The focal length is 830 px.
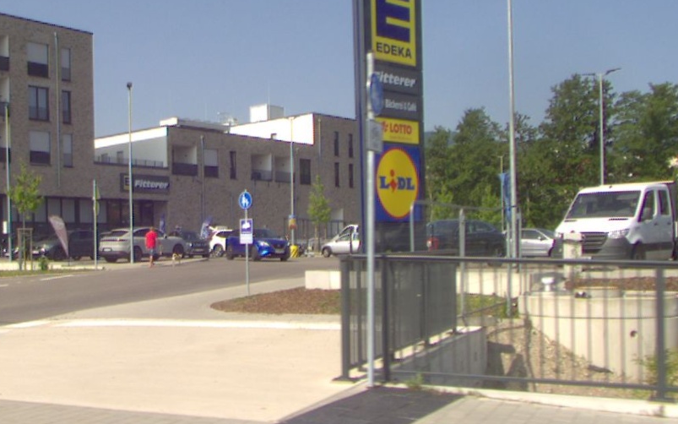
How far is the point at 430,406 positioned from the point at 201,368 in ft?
11.4

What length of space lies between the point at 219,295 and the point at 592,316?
10675mm

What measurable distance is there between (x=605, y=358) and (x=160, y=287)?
50.1ft

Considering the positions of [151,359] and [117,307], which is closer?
[151,359]

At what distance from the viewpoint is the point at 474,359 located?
14.1 meters

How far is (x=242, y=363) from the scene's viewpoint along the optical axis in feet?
34.7

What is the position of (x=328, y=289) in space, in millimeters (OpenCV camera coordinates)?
(-316, 1961, 22207)

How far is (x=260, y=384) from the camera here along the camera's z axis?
8.87 meters

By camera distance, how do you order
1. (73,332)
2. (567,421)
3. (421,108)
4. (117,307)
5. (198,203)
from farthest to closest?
(198,203) → (421,108) → (117,307) → (73,332) → (567,421)

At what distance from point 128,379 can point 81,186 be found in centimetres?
5387

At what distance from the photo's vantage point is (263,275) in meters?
30.3

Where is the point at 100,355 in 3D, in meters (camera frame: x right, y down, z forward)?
(-3.40, 1.98, 11.48)

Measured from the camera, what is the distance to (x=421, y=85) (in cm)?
2419

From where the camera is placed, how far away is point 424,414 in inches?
295

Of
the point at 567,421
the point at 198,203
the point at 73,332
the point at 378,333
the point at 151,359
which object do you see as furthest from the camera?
the point at 198,203

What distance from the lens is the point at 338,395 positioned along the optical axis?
826 centimetres

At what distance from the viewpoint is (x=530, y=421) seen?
24.4 feet

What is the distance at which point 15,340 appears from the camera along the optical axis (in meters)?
13.7

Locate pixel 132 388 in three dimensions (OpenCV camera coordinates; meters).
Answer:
(-2.20, 1.83, 8.65)

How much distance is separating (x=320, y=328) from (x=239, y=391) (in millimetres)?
6796

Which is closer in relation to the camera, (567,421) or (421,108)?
(567,421)

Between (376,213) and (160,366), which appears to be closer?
(160,366)

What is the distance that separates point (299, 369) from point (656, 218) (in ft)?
53.4
